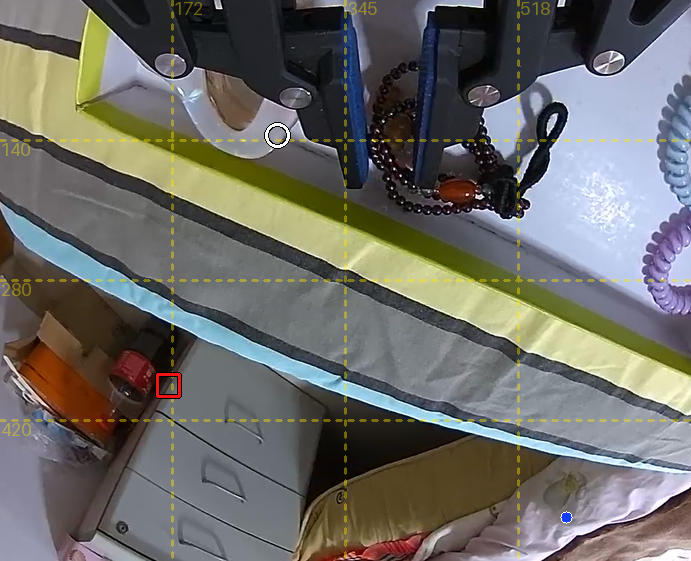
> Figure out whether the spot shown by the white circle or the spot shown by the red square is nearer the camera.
the spot shown by the white circle
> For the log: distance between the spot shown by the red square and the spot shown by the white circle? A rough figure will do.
about 812 millimeters
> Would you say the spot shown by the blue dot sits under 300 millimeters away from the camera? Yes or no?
no
